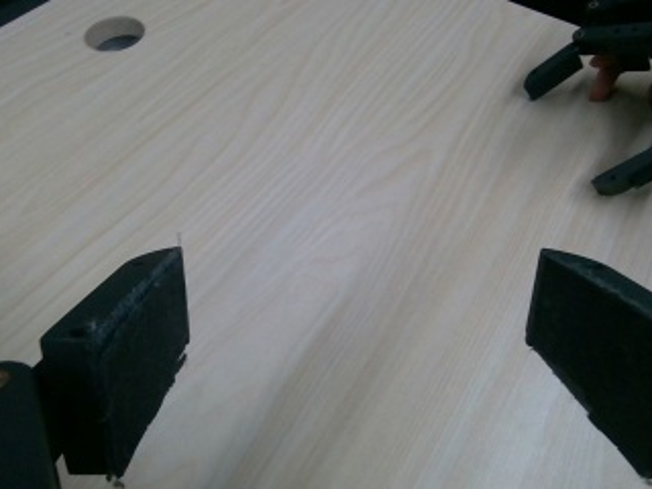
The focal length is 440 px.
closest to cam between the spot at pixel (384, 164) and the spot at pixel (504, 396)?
The spot at pixel (504, 396)

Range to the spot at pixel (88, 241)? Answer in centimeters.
26.5 cm

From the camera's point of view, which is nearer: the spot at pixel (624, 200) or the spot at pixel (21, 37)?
The spot at pixel (624, 200)

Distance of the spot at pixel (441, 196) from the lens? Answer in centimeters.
29.1 cm

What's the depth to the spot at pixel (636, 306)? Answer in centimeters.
7.1 cm

